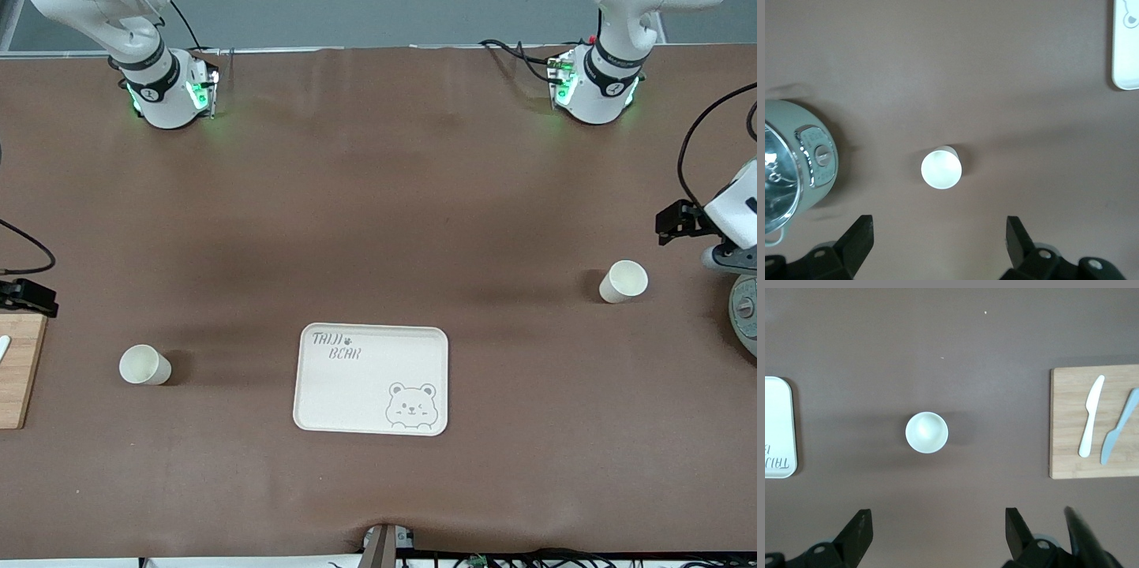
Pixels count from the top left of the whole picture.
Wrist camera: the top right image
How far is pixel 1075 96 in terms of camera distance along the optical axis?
0.468 m

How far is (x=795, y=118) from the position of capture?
42.4 cm

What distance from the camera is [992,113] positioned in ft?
1.585

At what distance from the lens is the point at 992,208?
0.532m

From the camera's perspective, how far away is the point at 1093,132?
0.483 meters

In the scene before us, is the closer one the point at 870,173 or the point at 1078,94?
the point at 1078,94

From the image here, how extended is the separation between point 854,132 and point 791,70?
0.183 meters

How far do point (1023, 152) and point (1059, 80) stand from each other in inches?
6.54

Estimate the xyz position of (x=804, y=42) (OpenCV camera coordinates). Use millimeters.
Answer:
(-311, -208, 467)

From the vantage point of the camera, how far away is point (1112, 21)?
0.435m

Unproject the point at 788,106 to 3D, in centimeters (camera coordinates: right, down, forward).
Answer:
(-32.7, -7.2, 44.4)

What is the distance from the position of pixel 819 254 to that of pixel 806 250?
0.618m

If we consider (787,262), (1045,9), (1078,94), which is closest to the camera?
(1045,9)

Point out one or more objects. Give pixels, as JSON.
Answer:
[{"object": "glass lid", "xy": [787, 163]}]

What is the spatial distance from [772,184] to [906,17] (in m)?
0.437

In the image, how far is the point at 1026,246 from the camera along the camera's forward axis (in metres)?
0.114

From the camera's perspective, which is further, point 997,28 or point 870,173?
point 870,173

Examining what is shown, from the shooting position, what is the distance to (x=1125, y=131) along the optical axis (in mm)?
480
